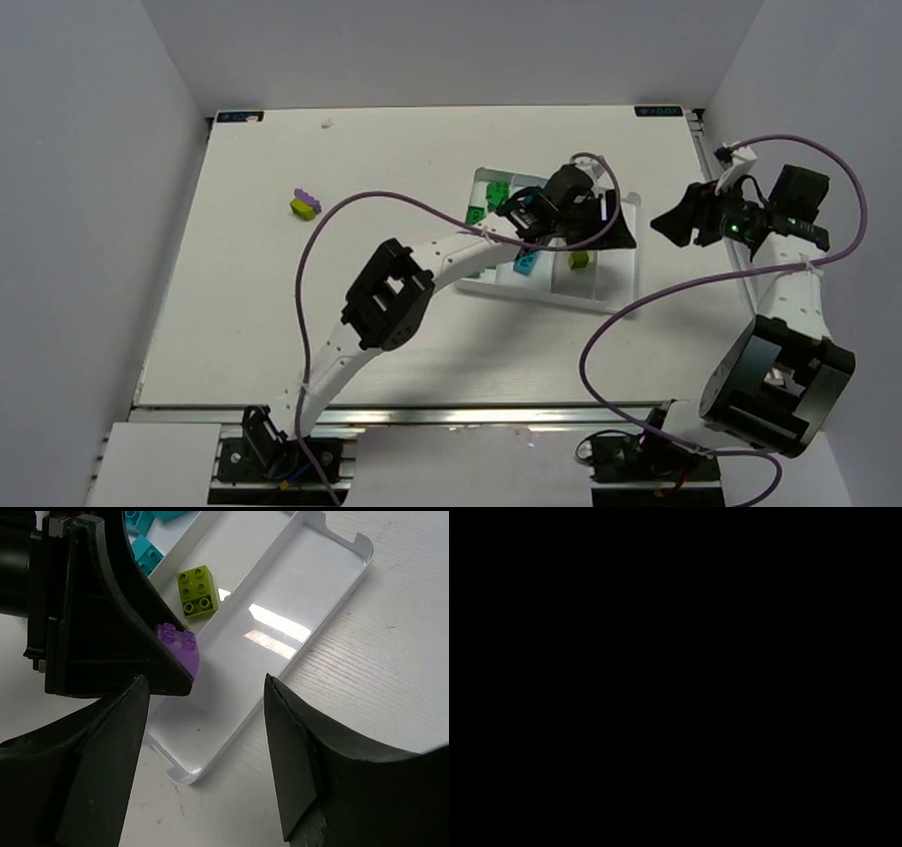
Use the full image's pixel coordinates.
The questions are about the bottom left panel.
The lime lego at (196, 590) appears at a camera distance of 0.325 m.
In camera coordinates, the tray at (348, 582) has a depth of 0.307 m.
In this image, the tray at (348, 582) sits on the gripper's right.
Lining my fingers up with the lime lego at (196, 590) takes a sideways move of 0.018 m to the left.
